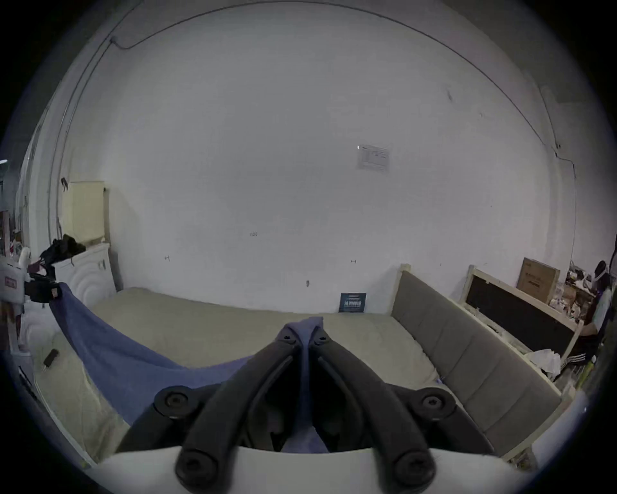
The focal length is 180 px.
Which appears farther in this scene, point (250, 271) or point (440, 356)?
point (250, 271)

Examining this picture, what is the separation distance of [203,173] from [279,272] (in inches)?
29.90

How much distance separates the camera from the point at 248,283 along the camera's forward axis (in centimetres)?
108.7

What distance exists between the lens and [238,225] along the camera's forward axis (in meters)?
1.010

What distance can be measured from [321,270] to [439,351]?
0.787m

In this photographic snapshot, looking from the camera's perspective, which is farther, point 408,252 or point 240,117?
point 408,252

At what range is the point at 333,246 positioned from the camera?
3.552 feet

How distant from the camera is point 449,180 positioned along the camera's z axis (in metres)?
1.046

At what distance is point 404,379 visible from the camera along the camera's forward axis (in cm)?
55.1

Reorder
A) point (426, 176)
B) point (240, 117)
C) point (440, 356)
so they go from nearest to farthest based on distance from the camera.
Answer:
point (440, 356)
point (240, 117)
point (426, 176)

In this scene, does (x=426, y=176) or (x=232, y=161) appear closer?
(x=232, y=161)

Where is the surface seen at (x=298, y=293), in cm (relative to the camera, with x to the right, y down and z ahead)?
(-6.4, 29.2, 112.7)

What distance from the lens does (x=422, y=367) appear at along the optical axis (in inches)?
22.89

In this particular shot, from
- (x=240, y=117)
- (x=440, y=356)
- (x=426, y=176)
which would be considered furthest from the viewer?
(x=426, y=176)

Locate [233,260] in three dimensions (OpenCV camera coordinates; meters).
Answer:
(-0.457, 0.080, 1.050)

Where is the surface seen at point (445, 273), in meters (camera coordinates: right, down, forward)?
(1.107, 0.211, 1.204)

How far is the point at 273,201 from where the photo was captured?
0.999 metres

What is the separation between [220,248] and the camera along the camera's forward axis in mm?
1029

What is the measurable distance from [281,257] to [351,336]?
597 millimetres

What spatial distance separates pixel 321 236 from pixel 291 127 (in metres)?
0.666

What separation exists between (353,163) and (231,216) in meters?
0.782

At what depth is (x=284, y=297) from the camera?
112.5 centimetres

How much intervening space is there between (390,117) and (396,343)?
53.23 inches
